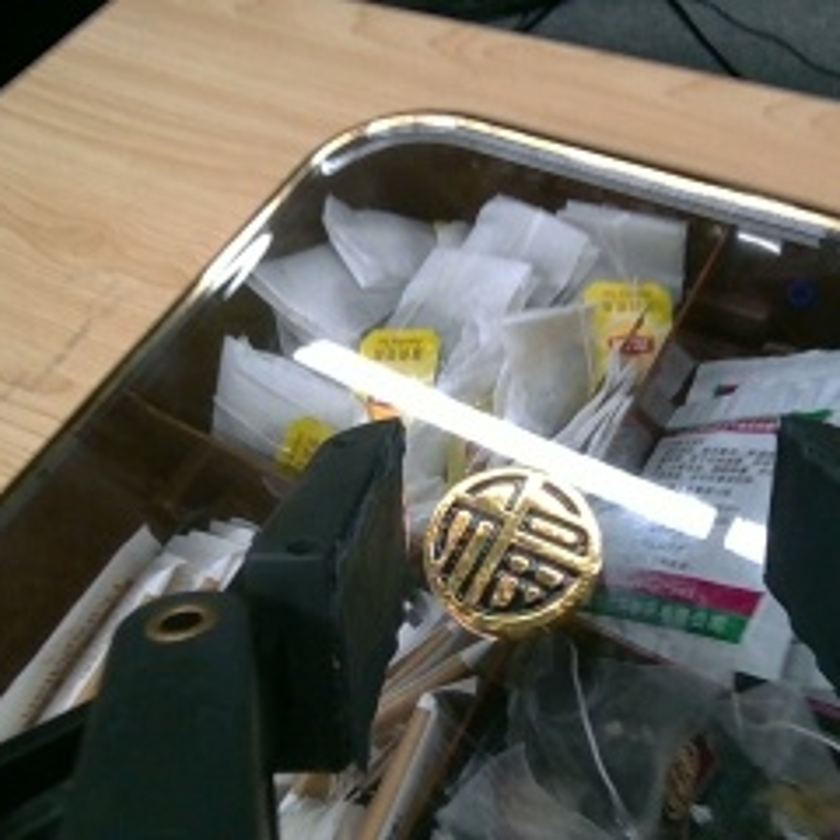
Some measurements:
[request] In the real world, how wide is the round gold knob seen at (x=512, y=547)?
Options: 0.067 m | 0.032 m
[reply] 0.032 m
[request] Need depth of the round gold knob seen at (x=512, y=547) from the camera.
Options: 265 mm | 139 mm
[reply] 139 mm
